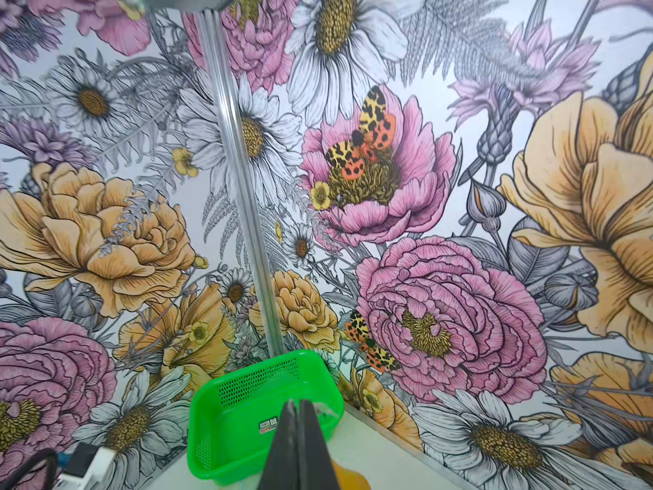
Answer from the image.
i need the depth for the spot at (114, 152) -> Around 52 centimeters
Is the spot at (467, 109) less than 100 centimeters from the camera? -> Yes
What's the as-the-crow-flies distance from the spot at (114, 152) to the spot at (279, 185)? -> Around 35 centimeters
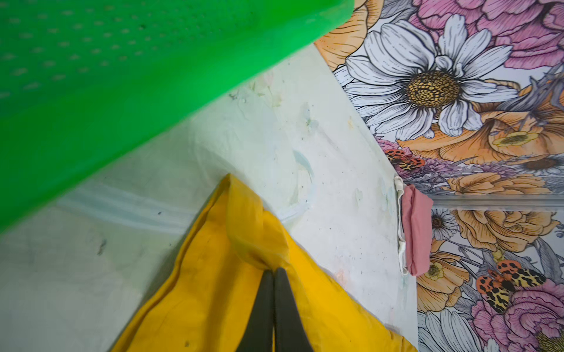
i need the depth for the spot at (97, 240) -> Around 12 centimeters
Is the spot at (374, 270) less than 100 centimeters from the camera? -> Yes
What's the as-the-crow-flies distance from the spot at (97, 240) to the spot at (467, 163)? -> Around 79 centimeters
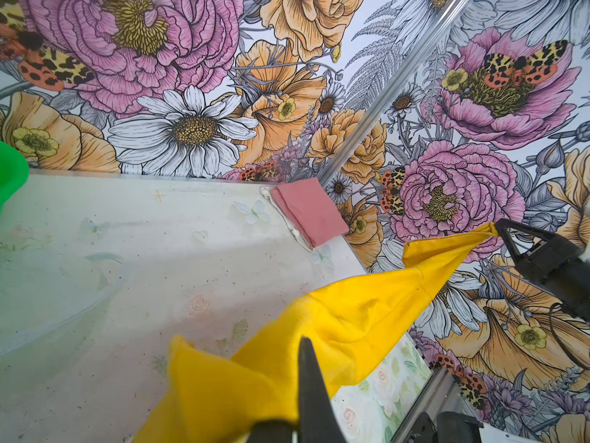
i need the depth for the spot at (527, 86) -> Around 60 centimeters
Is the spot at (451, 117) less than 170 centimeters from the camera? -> Yes
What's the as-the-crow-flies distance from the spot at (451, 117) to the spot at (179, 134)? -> Around 76 centimeters
